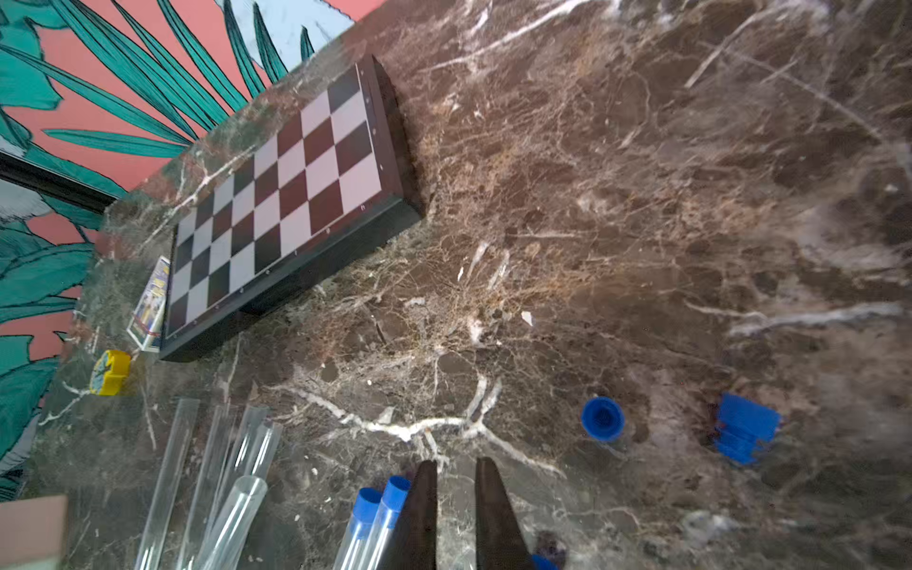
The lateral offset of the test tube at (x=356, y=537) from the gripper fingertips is 0.05 m to the left.
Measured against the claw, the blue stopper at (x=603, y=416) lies right.
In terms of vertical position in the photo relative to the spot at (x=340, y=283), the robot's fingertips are further down.
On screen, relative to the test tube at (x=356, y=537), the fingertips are higher.
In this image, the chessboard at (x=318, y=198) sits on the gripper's left.
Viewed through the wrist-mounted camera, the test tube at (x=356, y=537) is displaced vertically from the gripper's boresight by 0.10 m down.
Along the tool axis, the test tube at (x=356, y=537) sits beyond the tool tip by 0.04 m.
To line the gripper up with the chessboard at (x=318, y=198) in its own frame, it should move 0.10 m to the left and 0.04 m up.
